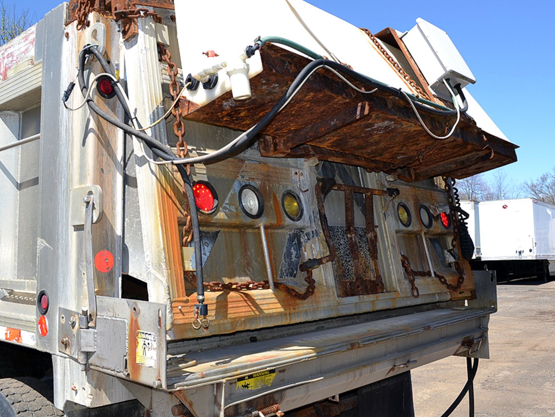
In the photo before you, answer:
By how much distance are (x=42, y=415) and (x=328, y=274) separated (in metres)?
1.47

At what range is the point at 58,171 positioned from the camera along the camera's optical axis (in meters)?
2.40

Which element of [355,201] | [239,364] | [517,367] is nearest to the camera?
[239,364]

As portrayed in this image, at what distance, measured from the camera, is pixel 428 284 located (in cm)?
373

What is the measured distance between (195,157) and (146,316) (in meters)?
0.65

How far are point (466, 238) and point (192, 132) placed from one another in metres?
2.50

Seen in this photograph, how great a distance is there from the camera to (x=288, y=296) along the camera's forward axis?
106 inches

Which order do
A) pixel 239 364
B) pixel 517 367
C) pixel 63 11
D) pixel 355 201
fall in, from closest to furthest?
pixel 239 364, pixel 63 11, pixel 355 201, pixel 517 367

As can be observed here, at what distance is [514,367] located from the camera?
7.80 m

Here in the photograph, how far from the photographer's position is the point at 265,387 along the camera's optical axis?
2203 mm

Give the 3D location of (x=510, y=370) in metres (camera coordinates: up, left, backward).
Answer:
(-2.16, -3.13, -7.66)

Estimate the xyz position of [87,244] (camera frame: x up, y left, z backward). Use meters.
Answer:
(-0.14, 0.72, -2.17)

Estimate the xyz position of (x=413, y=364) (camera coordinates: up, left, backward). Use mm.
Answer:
(-864, -754, -3176)

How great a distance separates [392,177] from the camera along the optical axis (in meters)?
3.66

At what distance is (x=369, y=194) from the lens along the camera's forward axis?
349 centimetres

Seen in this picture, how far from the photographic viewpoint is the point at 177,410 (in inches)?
79.7

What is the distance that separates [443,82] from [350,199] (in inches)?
33.5

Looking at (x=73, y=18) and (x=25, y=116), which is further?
(x=25, y=116)

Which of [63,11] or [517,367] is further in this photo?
[517,367]

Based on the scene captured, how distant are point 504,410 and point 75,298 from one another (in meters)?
5.02

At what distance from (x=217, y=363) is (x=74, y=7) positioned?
161 cm

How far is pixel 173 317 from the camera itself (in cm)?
213
